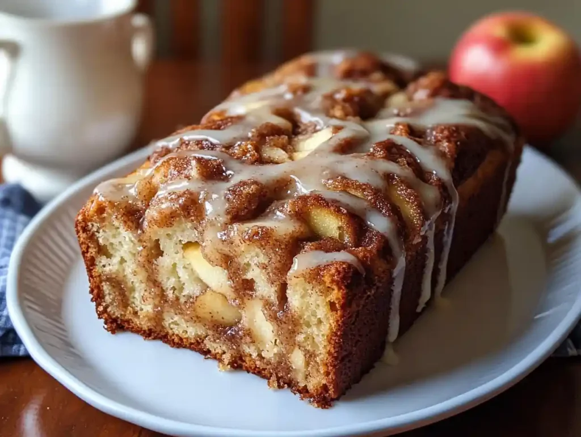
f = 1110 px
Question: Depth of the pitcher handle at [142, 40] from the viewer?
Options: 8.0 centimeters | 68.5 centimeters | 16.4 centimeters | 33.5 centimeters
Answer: 68.5 centimeters

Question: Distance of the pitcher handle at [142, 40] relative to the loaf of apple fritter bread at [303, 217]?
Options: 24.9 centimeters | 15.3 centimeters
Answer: 24.9 centimeters

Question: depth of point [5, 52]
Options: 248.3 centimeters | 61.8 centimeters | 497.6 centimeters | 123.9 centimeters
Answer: 61.8 centimeters

